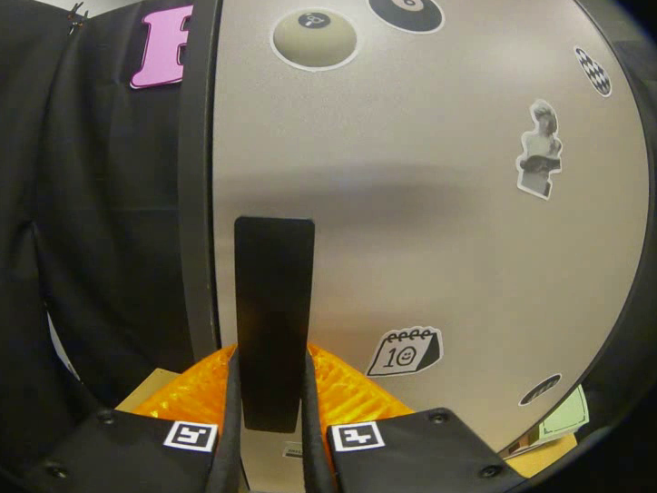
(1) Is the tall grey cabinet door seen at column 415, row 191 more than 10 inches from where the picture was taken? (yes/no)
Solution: no
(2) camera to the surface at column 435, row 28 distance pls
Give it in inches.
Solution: roughly 4.3 inches
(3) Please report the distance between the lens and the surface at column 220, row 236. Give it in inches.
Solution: roughly 5.5 inches
